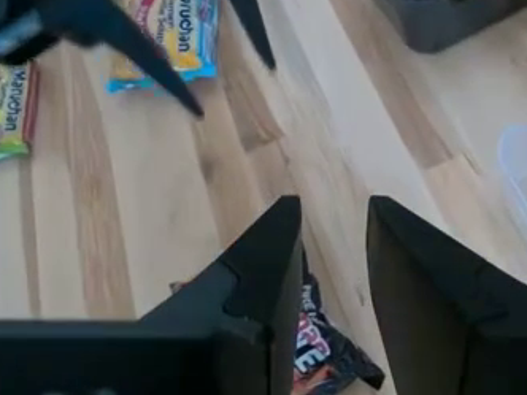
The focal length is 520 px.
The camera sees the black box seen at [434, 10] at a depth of 42.1 centimetres.
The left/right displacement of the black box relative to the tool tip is 10.8 centimetres to the right.
